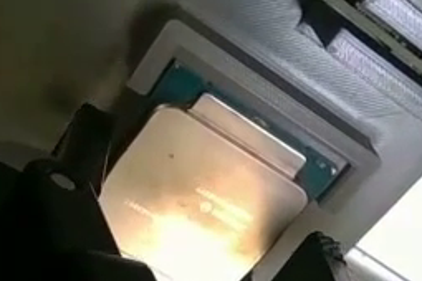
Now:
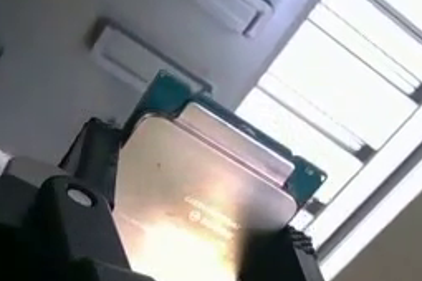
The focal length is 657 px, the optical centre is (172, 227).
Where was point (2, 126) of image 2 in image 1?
out of view
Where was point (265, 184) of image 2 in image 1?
moved
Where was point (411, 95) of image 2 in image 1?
out of view
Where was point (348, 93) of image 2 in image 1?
out of view
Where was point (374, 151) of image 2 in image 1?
out of view
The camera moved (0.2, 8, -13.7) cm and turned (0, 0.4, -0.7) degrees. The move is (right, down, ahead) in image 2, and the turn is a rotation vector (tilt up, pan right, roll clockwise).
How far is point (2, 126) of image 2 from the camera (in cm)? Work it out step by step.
Same point in image 1: out of view, so can't triangulate
Depth ≈ 32.6 cm
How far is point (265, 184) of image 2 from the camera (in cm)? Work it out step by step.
Same point in image 1: it moved, so can't triangulate
Depth ≈ 14.1 cm
